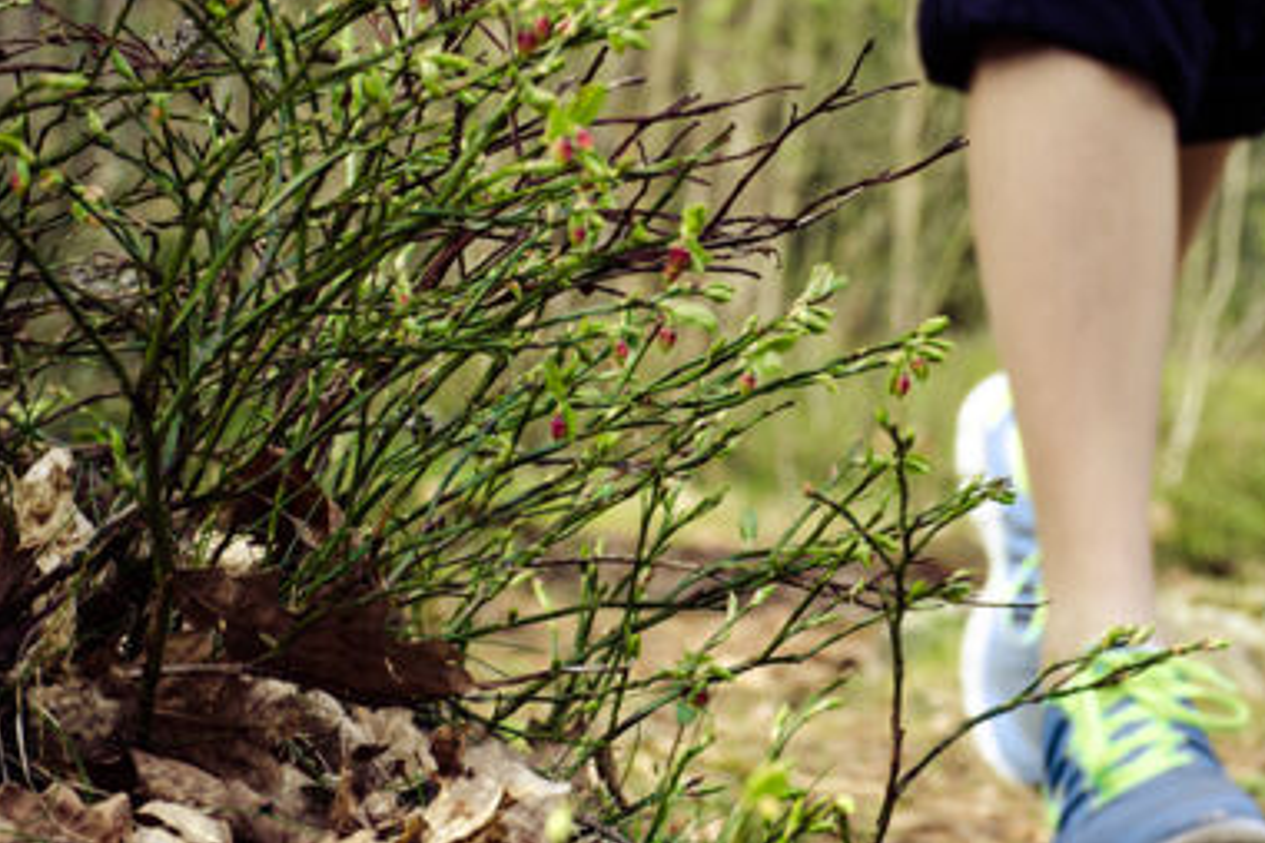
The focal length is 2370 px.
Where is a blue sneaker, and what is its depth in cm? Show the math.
Position in the image: (1004, 592)
Endpoints: (991, 376), (1014, 781)
Apparent span = sqrt((1014 - 991)^2 + (781 - 376)^2) = 406 px
Physical span ≈ 24.0 cm
Depth = focal length * physical span / apparent span = 2370 * 24.0 / 406 = 140.1 cm
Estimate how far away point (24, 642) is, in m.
0.831
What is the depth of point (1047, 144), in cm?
121.1
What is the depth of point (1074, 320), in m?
1.216
